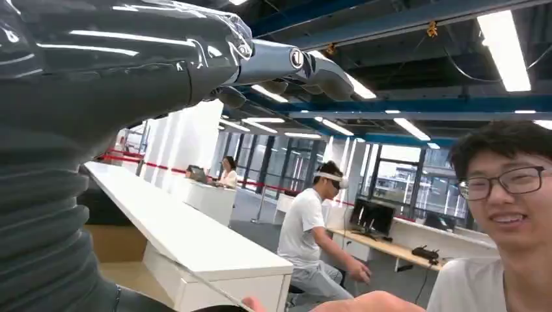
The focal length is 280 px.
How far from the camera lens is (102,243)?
0.885 m

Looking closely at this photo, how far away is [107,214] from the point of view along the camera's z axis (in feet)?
3.022

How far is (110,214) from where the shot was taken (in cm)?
92.6

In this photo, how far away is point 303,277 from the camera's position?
186.4 cm
